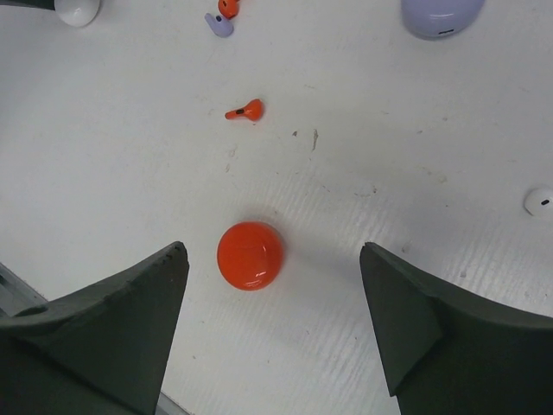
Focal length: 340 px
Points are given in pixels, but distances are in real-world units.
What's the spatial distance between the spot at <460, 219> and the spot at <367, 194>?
58 millimetres
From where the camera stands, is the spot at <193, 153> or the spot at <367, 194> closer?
the spot at <367, 194>
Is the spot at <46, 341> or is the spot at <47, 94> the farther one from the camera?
the spot at <47, 94>
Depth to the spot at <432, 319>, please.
83 millimetres
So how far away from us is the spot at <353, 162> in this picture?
233 millimetres
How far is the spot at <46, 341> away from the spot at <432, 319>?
83 millimetres
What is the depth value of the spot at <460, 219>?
206 millimetres
